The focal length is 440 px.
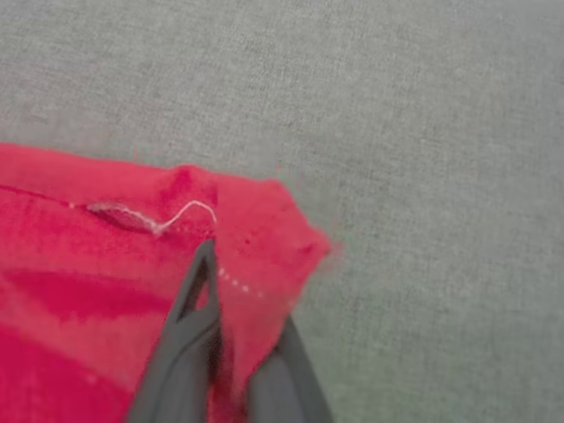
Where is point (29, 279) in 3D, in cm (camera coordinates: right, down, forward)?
(-9.8, 2.7, 16.2)

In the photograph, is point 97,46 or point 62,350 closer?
point 62,350

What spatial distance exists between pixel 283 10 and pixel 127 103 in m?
0.107

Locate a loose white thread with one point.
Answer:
[197,203]

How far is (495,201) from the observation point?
0.215 meters

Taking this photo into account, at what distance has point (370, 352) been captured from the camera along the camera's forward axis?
18.3 cm

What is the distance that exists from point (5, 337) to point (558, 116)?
0.276 m

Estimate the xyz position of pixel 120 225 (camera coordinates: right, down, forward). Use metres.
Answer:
(-0.065, 0.006, 0.172)

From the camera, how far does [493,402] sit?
0.184m

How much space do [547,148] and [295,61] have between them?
0.130 meters

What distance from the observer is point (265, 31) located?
9.37 inches

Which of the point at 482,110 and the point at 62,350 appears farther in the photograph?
the point at 482,110

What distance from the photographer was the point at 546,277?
0.205 m

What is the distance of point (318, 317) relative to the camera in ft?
0.604

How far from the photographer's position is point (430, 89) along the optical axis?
236 mm

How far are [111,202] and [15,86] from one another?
92mm

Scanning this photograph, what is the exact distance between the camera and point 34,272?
16.3cm
